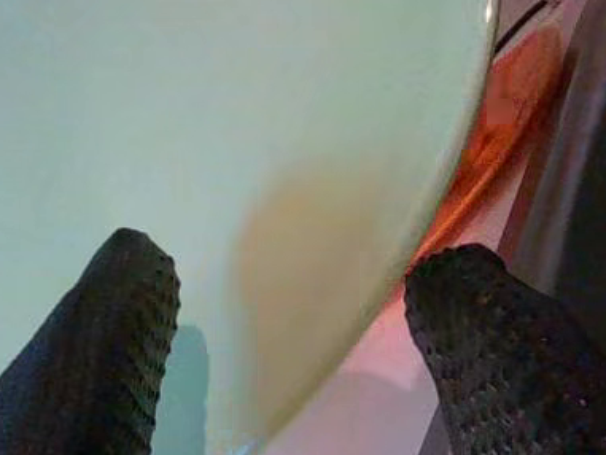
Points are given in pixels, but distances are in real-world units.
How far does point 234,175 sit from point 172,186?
0.065 feet

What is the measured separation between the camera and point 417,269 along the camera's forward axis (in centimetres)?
9.6

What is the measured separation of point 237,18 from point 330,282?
0.241 feet

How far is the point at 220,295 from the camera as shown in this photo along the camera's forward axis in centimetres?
11.9

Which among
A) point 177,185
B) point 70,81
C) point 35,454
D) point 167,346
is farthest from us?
point 70,81

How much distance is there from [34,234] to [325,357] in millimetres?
118

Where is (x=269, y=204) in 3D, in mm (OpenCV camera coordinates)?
(-6, -4, 119)

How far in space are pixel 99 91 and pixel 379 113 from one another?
97 millimetres

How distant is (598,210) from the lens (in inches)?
11.33

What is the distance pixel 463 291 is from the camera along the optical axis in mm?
89

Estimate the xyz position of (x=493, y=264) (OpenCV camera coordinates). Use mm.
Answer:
(27, 5, 93)

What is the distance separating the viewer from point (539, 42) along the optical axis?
15.49 inches

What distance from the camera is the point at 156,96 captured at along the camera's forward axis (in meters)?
0.15

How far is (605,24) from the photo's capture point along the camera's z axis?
36.8 cm

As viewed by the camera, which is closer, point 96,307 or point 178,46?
point 96,307

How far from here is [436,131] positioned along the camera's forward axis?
0.09 meters

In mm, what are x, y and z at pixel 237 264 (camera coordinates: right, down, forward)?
(-12, 7, 119)

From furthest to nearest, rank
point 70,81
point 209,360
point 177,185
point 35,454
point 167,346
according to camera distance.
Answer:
point 70,81
point 177,185
point 209,360
point 167,346
point 35,454

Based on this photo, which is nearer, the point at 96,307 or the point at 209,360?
the point at 96,307

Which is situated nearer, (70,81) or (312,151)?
(312,151)

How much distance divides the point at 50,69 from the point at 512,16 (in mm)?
404

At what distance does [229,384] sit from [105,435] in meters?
0.04

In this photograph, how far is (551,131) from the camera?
345 mm
